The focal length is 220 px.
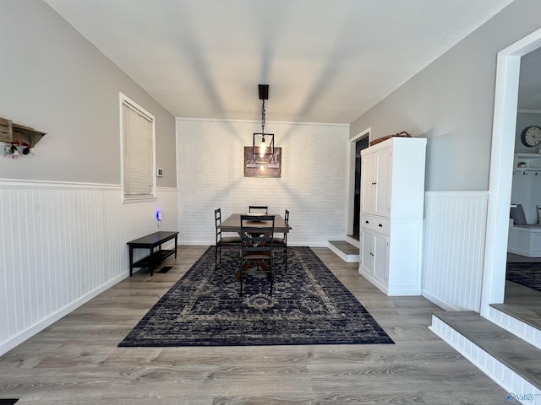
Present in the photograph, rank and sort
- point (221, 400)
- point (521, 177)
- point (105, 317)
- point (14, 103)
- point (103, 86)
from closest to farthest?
point (221, 400) < point (14, 103) < point (105, 317) < point (103, 86) < point (521, 177)

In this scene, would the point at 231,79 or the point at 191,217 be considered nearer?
the point at 231,79

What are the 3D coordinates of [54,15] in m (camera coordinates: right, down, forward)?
(-1.88, -1.63, 1.95)

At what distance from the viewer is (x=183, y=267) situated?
354 centimetres

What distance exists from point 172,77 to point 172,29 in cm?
101

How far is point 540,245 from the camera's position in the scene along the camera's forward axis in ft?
12.1

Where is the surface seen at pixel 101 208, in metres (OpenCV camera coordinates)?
(-1.96, 0.07, 2.59)

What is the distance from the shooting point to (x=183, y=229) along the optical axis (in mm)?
4980

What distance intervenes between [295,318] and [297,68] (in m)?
2.83

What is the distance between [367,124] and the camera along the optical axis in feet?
13.7

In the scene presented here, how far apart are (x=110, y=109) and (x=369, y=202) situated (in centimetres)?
356

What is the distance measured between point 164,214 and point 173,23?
3.14 meters

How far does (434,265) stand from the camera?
8.24ft

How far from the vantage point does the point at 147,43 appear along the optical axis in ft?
7.69

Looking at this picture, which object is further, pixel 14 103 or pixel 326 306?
pixel 326 306

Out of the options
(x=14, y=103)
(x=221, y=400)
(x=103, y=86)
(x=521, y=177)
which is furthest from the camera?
(x=521, y=177)

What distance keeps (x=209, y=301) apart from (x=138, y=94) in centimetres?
311

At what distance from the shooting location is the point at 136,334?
6.08 ft

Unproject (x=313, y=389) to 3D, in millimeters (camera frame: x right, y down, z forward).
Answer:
(262, 1150, 1376)

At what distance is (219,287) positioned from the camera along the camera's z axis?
281cm

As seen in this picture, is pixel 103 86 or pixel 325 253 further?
pixel 325 253

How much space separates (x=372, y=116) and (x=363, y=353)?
3696 millimetres

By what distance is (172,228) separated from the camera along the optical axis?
15.3 ft
